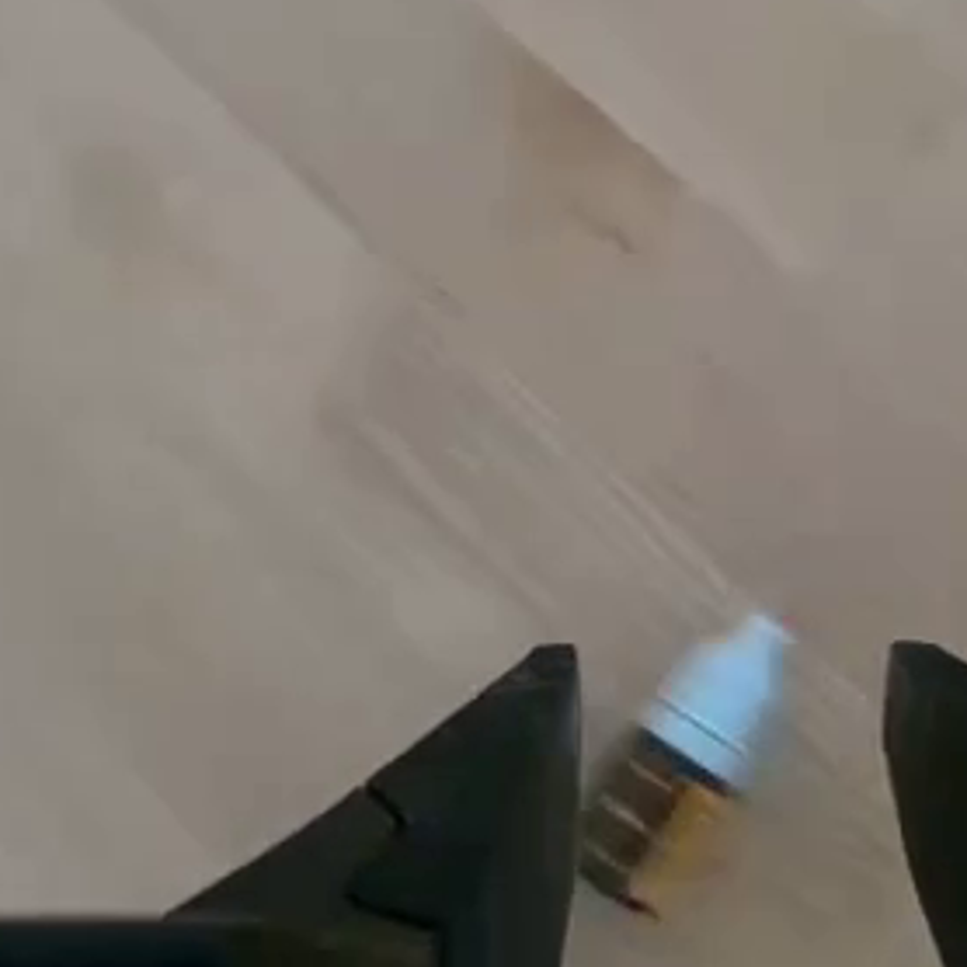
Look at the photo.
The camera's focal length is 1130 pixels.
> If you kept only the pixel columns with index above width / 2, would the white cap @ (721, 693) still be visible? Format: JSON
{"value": "yes"}
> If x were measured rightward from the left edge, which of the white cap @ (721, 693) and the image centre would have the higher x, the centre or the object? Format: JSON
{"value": "the object"}
